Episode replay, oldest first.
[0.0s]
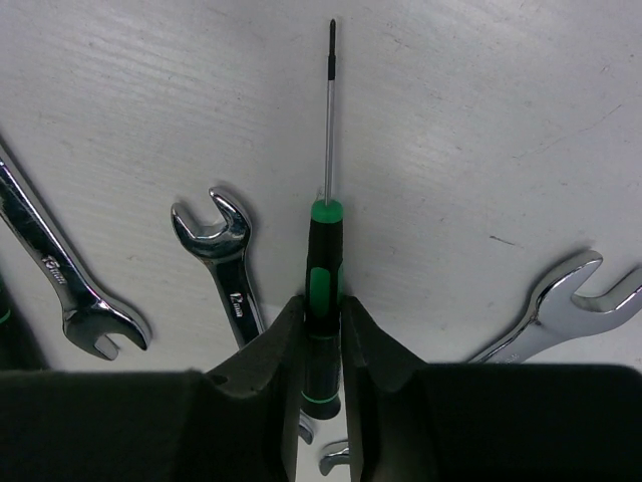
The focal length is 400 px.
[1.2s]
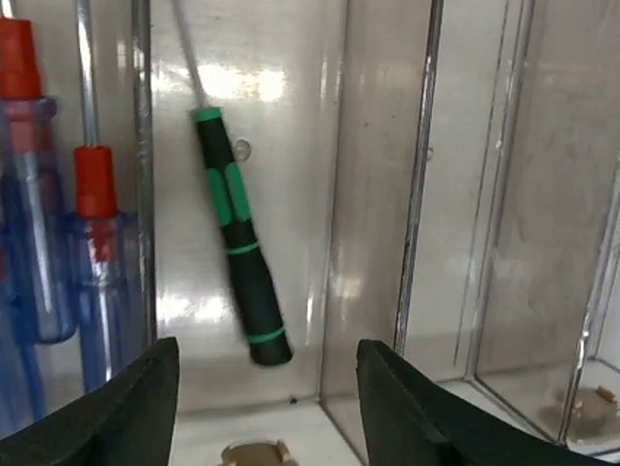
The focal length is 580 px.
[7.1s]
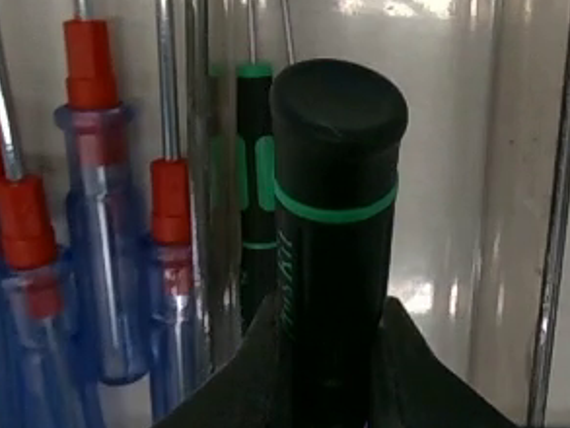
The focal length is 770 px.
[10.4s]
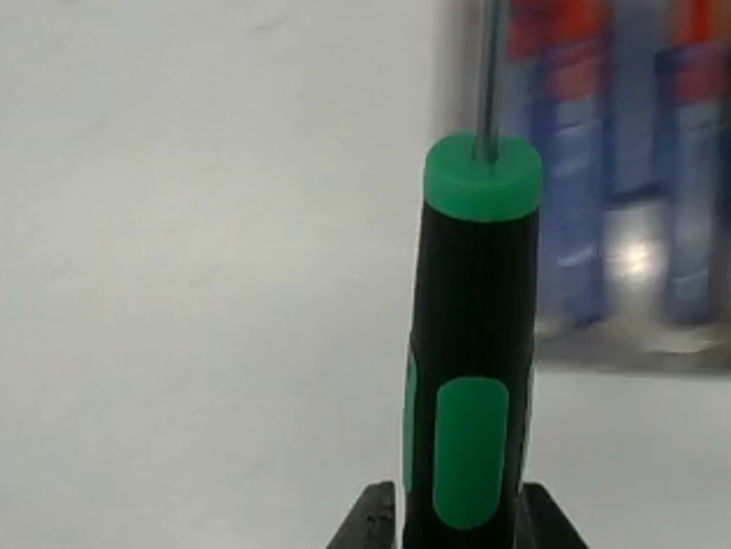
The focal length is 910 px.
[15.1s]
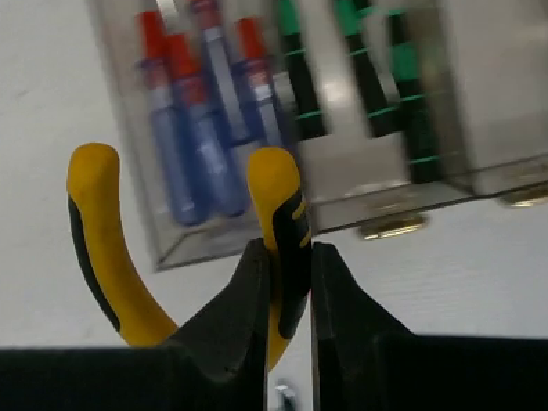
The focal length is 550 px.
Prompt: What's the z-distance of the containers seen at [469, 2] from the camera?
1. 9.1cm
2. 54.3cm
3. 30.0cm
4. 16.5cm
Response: 3. 30.0cm

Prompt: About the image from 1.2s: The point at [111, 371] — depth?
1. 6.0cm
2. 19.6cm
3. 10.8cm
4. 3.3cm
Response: 2. 19.6cm

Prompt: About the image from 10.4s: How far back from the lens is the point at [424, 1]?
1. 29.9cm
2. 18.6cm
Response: 1. 29.9cm

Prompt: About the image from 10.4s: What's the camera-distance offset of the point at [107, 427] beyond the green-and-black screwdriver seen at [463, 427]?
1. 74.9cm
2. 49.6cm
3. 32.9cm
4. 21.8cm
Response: 4. 21.8cm

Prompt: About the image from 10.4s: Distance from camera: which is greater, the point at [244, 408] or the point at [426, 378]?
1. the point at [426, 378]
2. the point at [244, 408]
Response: 2. the point at [244, 408]

